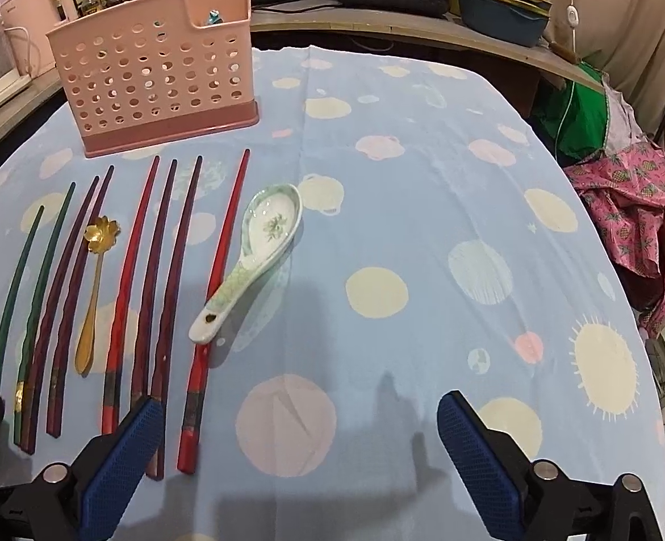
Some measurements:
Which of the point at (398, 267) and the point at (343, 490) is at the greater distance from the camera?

The more distant is the point at (398, 267).

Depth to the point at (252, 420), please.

Around 14.8 cm.

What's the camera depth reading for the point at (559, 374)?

16.4 cm, roughly.

